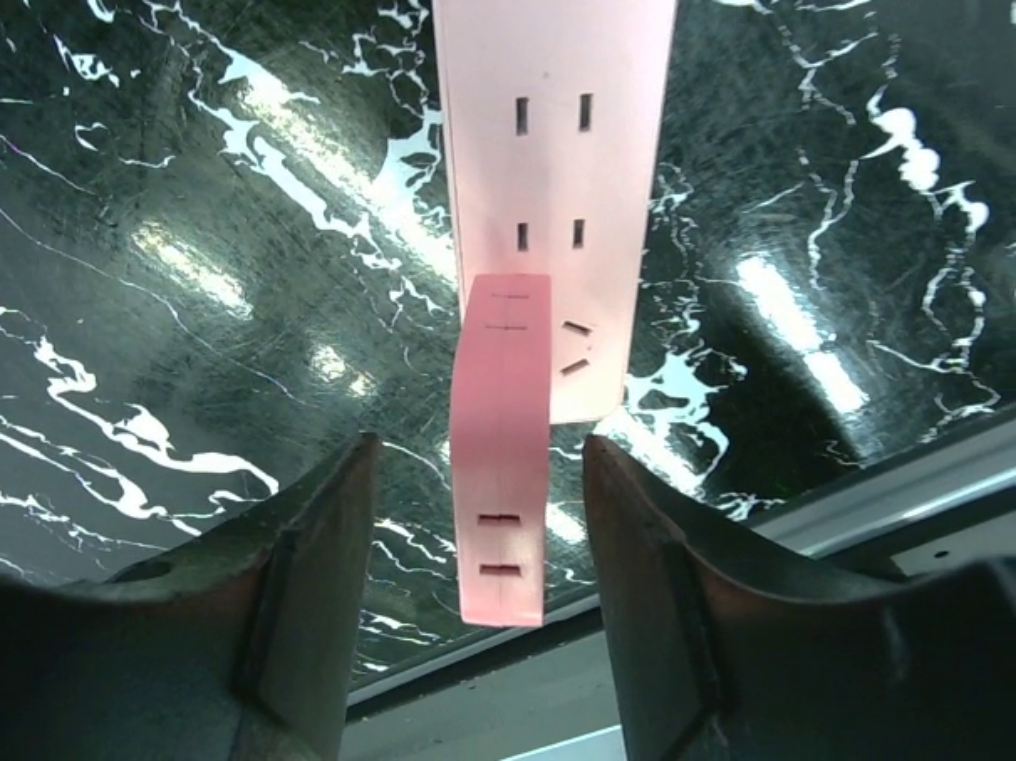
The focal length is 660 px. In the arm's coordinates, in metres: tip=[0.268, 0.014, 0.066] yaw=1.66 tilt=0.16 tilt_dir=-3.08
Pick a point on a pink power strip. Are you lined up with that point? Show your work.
Pink power strip: pixel (552, 41)
Going straight down, the gripper lands at: (478, 451)
Gap right in the picture ≈ 0.015 m
Gap up in the picture ≈ 0.079 m
Picture right, in the arm's axes = (cos(yaw), sin(yaw)) = (cos(1.66), sin(1.66)) = (-0.089, 0.996)
Picture up, in the arm's axes = (-sin(yaw), cos(yaw)) = (-0.996, -0.089)
Move = gap right * picture right + gap up * picture up = 0.015 * (-0.089, 0.996) + 0.079 * (-0.996, -0.089) = (-0.080, 0.008) m
Target = tip + move = (0.268, 0.014) + (-0.080, 0.008) = (0.188, 0.022) m
Length of the move = sqrt((-0.080)^2 + 0.008^2) = 0.080 m
Lined up (within 0.02 m)? 0.080 >= 0.02, so no
